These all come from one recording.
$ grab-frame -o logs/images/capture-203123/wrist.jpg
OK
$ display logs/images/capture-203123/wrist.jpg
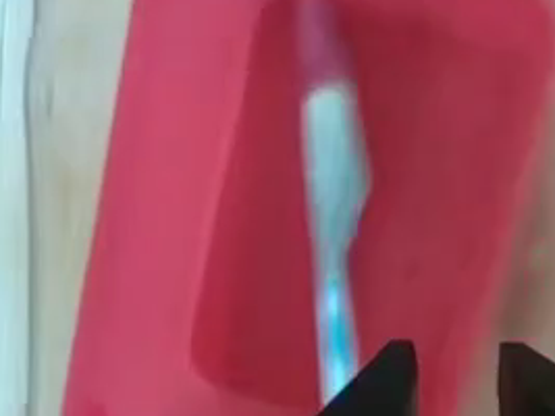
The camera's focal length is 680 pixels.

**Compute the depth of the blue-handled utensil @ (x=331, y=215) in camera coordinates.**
about 243 mm

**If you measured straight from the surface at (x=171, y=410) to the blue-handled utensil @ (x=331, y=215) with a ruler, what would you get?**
about 113 mm

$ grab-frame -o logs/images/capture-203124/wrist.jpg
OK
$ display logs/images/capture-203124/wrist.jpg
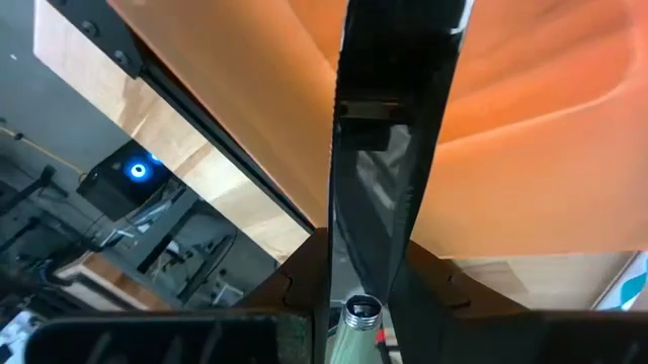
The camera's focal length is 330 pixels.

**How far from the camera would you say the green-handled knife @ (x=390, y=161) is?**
about 69 mm

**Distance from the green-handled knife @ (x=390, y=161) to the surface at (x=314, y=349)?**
about 44 mm

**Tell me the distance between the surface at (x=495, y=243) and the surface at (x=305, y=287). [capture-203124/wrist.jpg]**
about 177 mm

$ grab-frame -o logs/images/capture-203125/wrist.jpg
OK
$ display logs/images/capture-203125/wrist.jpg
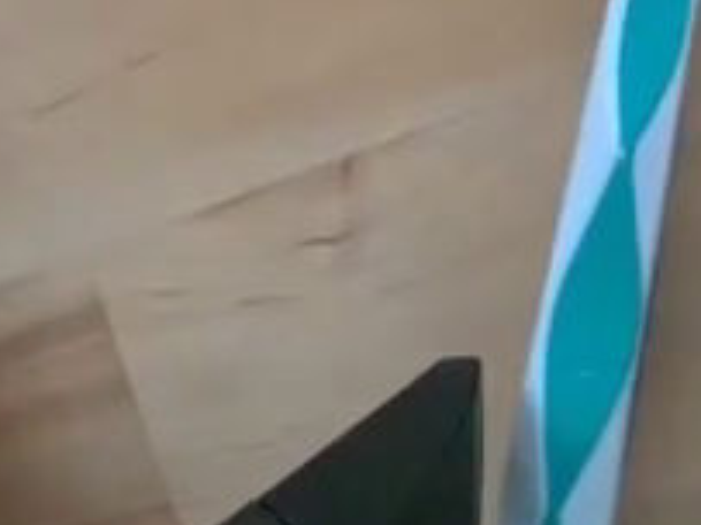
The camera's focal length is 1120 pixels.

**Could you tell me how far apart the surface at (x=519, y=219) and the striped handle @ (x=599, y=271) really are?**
about 12 mm

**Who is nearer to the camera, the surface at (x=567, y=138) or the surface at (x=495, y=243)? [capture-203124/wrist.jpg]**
the surface at (x=567, y=138)

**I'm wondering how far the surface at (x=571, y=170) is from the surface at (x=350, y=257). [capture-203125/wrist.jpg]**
about 28 mm

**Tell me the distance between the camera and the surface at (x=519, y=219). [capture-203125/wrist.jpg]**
about 114 mm

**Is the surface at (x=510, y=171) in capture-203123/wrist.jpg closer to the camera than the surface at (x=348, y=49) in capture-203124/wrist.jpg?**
no

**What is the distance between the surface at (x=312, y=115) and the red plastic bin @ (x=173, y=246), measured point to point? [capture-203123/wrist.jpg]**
about 79 mm

